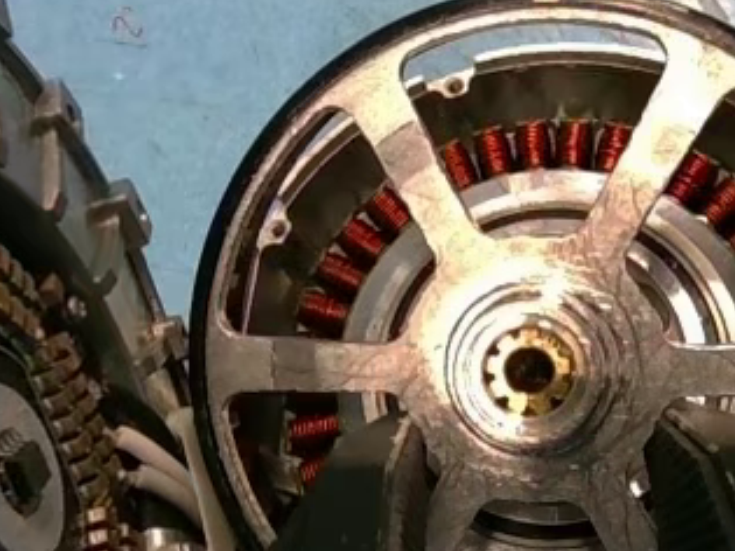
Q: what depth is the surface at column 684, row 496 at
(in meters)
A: 0.08 meters.
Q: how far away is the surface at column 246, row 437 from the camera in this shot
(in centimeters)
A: 11 centimeters.
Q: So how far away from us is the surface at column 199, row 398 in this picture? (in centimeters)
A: 11 centimeters.
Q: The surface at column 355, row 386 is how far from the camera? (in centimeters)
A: 10 centimeters.
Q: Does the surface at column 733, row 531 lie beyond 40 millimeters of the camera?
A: Yes.
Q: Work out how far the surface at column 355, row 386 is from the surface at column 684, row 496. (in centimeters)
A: 4 centimeters.
